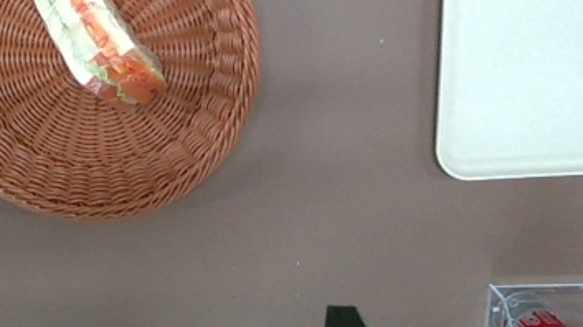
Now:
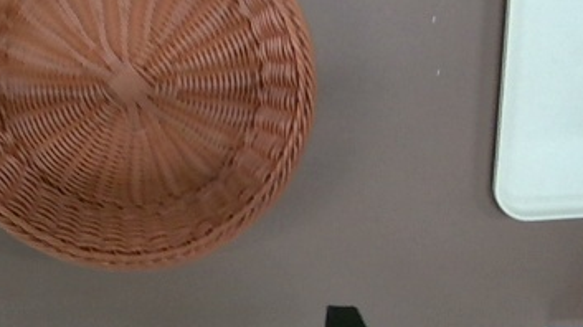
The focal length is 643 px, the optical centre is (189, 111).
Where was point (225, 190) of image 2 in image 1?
[182, 149]
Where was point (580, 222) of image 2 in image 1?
[520, 182]
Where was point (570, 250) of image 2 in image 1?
[511, 209]
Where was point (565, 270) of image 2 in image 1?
[507, 228]
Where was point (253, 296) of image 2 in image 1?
[214, 250]
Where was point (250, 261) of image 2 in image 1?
[210, 218]
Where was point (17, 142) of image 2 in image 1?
out of view
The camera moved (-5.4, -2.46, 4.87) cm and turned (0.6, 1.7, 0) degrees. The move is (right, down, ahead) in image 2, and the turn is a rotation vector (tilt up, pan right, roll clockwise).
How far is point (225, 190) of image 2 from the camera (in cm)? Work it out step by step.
Same point in image 1: (182, 149)
Lens distortion: small
Without the rotation = (182, 149) rotated by (-0.6, -1.7, 0) degrees = (163, 156)
Shift in x = 163 - 225 = -62 px
Pixels from centre = 163 - 189 = -26 px
Depth = (focal length · move right - pixels from centre · move ahead) / shift = (643 · (-5.4) - (-26) · 4.87) / (-62) = (-3472.2 - (-126.62)) / (-62) = -3345.58 / (-62) = 54.0 cm
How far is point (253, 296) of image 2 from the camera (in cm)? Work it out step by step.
Same point in image 1: (214, 250)
Lens distortion: small
Without the rotation = (214, 250) rotated by (-0.6, -1.7, 0) degrees = (195, 257)
Shift in x = 195 - 253 = -58 px
Pixels from centre = 195 - 189 = 6 px
Depth = (focal length · move right - pixels from centre · move ahead) / shift = (643 · (-5.4) - 6 · 4.87) / (-58) = (-3472.2 - 29.22) / (-58) = -3501.42 / (-58) = 60.4 cm
